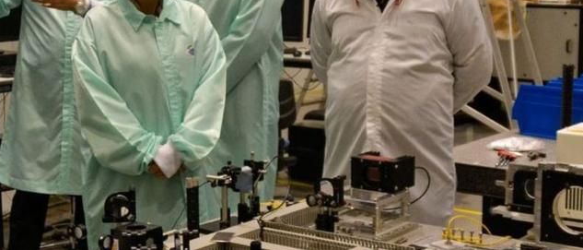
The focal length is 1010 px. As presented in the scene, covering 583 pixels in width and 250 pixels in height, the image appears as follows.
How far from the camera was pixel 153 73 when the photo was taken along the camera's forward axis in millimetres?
2608

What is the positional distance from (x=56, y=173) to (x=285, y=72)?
3.60 meters

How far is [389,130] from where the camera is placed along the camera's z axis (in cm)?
280

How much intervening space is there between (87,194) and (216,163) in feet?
2.83

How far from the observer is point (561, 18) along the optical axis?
21.6ft

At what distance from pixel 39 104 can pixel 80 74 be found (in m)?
1.20

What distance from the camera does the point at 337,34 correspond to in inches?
113

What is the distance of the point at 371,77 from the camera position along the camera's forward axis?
2794 millimetres

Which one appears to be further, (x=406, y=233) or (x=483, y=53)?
(x=483, y=53)

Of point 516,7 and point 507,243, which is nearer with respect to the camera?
point 507,243

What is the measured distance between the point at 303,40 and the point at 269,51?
2.40m

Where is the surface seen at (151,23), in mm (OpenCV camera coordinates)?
(-365, -265, 2638)

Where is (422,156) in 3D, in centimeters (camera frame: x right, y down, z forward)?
(36, 9, 281)

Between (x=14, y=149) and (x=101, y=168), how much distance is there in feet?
3.94

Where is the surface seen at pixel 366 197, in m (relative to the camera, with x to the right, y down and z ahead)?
(0.16, 0.15, 2.13)

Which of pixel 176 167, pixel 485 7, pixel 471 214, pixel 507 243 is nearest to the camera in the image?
pixel 507 243

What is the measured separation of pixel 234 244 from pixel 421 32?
3.31ft

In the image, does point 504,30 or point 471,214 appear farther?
point 504,30

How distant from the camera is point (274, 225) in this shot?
2.12 meters

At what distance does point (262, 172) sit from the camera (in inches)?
87.7

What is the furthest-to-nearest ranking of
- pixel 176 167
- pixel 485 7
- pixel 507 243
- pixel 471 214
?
pixel 485 7 > pixel 471 214 > pixel 176 167 > pixel 507 243

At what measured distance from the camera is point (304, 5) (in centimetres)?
609

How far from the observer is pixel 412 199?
8.52ft
